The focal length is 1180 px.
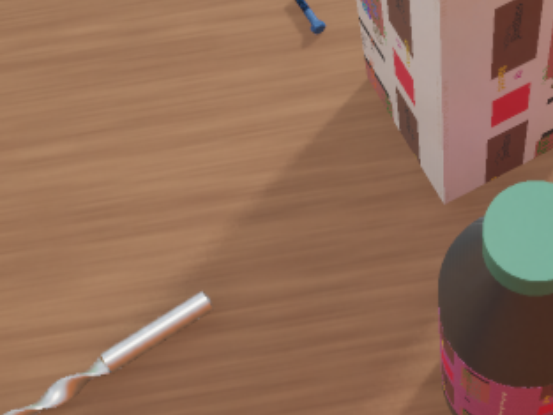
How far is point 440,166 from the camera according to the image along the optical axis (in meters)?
0.475

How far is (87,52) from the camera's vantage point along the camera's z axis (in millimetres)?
561

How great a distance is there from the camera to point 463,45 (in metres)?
0.389

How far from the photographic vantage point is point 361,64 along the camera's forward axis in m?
0.539
